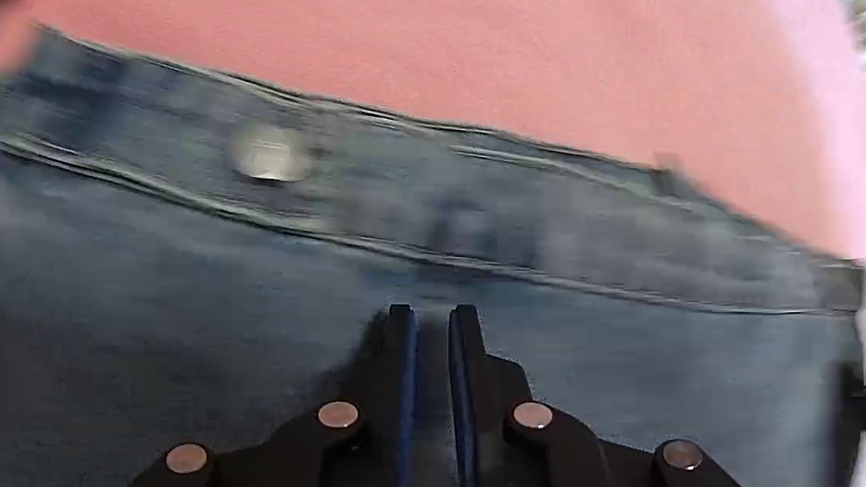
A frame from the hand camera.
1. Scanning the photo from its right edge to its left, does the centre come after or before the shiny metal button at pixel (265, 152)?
Before.
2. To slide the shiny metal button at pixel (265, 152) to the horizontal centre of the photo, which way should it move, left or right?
Right.
